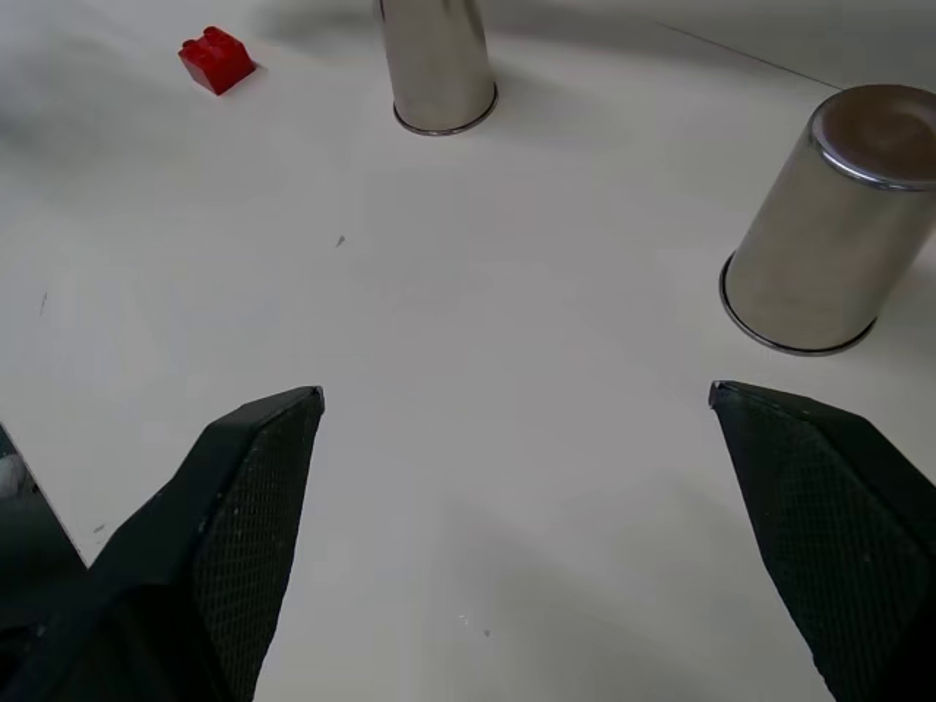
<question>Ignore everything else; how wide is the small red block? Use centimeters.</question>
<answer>3.6</answer>
